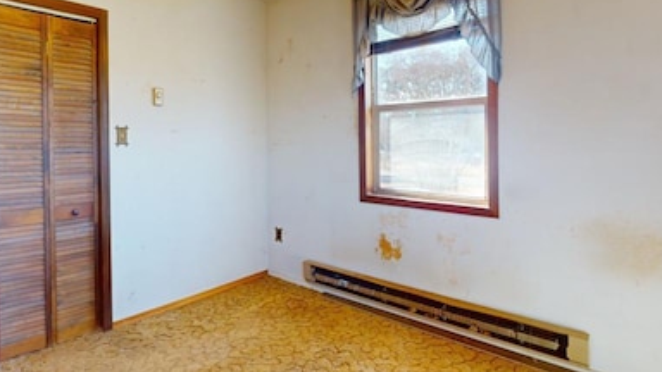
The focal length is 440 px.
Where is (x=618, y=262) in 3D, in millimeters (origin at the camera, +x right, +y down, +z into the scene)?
(1361, 376, 2376)

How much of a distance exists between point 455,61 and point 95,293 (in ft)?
8.96

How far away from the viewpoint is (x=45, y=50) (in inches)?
92.1

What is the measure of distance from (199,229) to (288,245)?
0.84m

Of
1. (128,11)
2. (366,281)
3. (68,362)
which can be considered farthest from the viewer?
(366,281)

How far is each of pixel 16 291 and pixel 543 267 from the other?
2.97 meters

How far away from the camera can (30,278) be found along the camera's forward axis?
2.33 m

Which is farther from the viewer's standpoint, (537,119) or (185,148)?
(185,148)

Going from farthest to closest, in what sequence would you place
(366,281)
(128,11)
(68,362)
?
(366,281) > (128,11) > (68,362)

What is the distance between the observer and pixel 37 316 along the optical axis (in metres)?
2.36

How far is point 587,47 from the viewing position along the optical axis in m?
2.40

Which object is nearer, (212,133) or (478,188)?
(478,188)

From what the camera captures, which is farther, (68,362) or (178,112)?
(178,112)

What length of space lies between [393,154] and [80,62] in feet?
7.13

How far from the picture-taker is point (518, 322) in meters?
2.63

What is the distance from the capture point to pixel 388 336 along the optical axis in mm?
2841

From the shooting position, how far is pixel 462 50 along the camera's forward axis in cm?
282

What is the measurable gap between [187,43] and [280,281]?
2.13m

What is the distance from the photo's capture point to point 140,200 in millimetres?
2885

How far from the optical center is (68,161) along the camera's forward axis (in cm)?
248

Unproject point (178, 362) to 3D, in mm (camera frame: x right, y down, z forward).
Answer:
(-872, 998, 2349)

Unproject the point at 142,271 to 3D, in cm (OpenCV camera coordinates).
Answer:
(-135, 60, 291)

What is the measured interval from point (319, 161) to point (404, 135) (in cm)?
75
